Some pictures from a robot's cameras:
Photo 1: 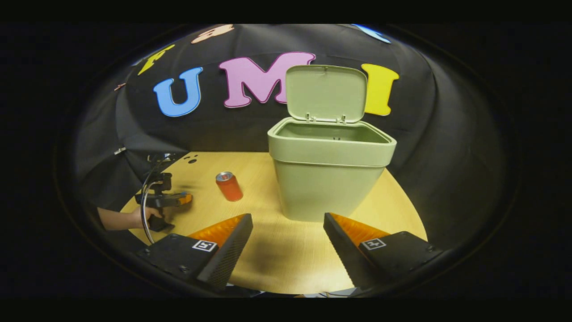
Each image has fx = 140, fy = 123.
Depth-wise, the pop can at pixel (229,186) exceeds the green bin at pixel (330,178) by 16.3 centimeters.
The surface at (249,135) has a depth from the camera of 61.7 centimeters.
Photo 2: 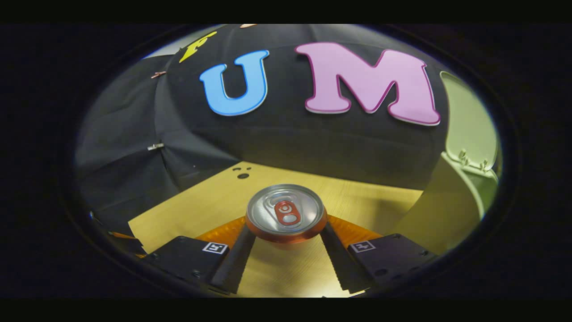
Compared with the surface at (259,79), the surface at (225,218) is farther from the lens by 7.8 centimeters.
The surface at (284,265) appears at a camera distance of 23.5 centimeters.
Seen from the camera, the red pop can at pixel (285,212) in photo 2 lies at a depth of 10.8 centimeters.
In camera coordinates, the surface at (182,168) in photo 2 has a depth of 58.5 centimeters.
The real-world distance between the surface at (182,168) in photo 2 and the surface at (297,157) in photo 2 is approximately 63.1 centimeters.
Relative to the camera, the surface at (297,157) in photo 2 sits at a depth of 51.3 centimeters.
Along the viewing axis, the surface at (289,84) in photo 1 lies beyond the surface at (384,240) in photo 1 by 20.8 centimeters.
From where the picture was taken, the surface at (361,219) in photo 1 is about 33.1 centimeters away.
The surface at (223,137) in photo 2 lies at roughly 51.5 centimeters from the camera.
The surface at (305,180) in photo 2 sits 55.3 centimeters from the camera.
